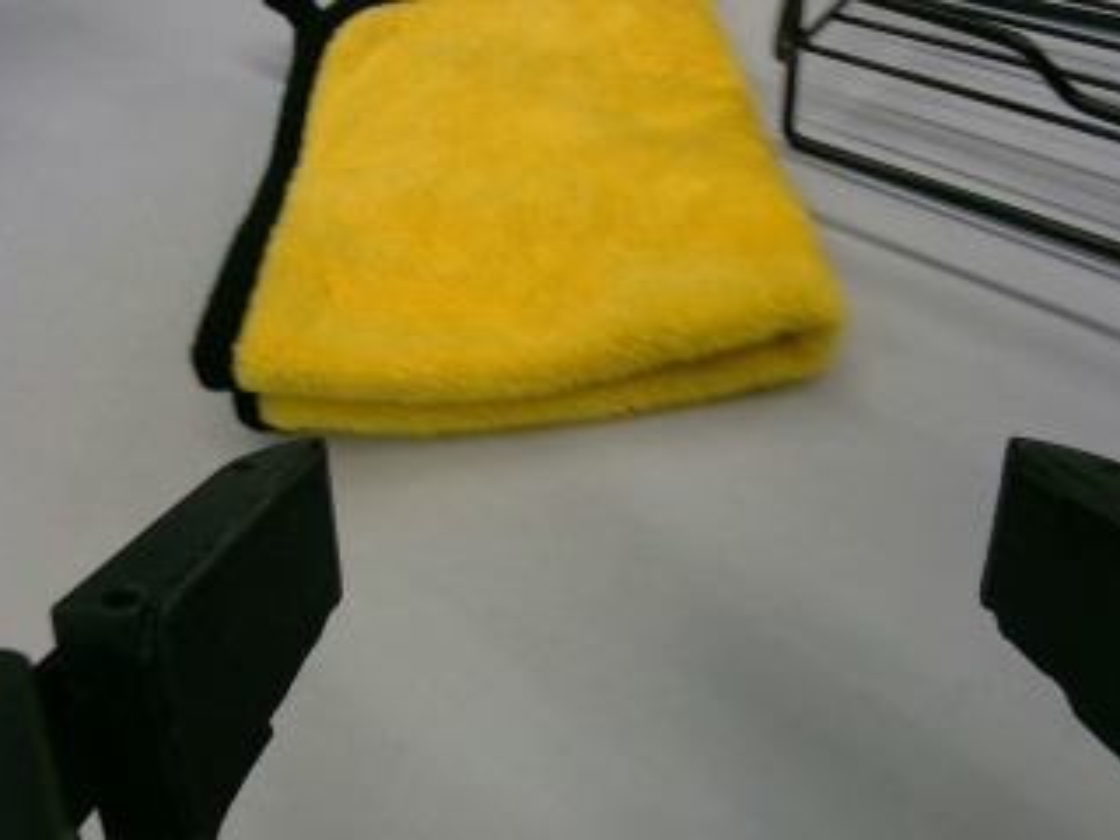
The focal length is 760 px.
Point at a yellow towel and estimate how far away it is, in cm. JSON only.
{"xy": [526, 257], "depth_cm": 19.5}
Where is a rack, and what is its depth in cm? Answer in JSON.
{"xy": [1118, 127], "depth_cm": 22.5}
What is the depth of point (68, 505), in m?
0.188
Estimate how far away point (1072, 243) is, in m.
0.201
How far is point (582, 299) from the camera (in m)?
0.183
